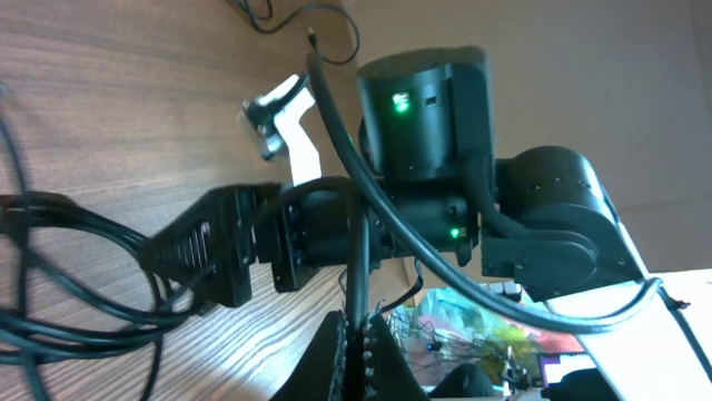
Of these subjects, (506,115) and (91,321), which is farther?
(506,115)

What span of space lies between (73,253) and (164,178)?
11.9cm

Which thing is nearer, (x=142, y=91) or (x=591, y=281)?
(x=591, y=281)

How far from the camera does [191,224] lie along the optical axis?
0.210 metres

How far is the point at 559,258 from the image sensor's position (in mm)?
183

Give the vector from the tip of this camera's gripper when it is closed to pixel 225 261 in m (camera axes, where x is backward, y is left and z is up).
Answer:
(-0.105, 0.072, 0.001)

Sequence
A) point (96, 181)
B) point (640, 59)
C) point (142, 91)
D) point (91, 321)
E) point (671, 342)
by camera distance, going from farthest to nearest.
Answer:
point (640, 59) → point (142, 91) → point (96, 181) → point (91, 321) → point (671, 342)

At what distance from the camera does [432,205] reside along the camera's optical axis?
215mm

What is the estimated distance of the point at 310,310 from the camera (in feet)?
1.970

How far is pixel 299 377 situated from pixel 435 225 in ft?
0.543

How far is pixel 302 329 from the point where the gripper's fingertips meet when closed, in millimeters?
514

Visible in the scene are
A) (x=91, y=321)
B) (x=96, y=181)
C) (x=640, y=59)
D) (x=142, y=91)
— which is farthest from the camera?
(x=640, y=59)

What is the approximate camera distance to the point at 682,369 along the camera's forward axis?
22.8 centimetres

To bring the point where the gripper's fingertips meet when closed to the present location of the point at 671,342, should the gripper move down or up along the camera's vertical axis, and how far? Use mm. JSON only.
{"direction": "down", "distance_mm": 54}

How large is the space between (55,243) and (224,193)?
0.734ft

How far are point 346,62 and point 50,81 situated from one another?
644 mm

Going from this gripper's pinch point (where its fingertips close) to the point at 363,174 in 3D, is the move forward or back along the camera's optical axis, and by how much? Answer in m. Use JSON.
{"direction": "forward", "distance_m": 0.018}

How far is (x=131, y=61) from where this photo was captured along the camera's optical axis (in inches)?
15.65

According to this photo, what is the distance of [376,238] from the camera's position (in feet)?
0.751

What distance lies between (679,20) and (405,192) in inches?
29.27

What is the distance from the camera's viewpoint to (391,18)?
0.854 m

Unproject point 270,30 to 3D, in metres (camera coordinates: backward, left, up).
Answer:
(-0.628, 0.150, 0.299)

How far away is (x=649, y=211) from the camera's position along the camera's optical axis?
71.0 cm

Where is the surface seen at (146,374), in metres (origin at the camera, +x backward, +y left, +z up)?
(-0.357, 0.210, -0.173)

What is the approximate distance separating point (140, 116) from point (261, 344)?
327 mm

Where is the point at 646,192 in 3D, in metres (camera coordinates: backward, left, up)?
(-0.705, -0.573, 0.019)

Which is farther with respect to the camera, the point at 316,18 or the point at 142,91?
the point at 316,18
